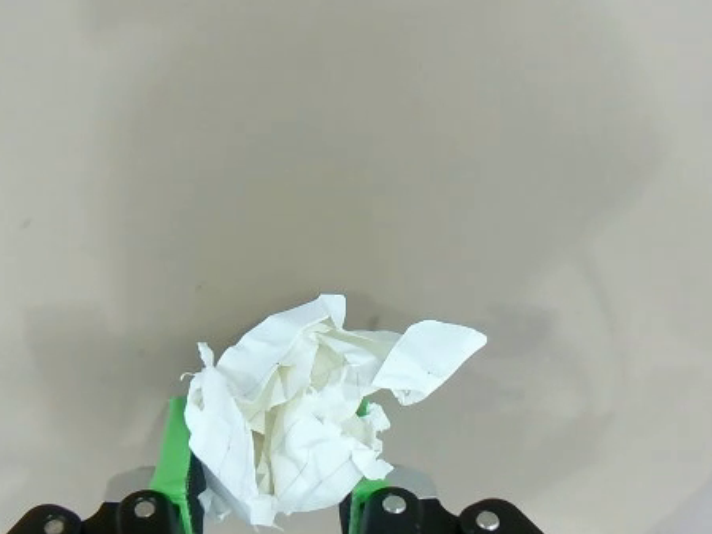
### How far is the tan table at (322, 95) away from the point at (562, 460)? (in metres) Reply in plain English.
Between the tan table at (322, 95) and the point at (562, 460), the distance is 0.139 m.

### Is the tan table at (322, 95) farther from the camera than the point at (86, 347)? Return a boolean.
false

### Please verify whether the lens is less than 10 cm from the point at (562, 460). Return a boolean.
false

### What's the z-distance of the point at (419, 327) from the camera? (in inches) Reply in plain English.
In this image, the depth of the point at (419, 327) is roughly 5.3 in.

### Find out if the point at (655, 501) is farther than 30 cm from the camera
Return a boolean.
false

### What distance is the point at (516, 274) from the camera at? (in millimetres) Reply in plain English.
The point at (516, 274) lies at roughly 141 mm from the camera.

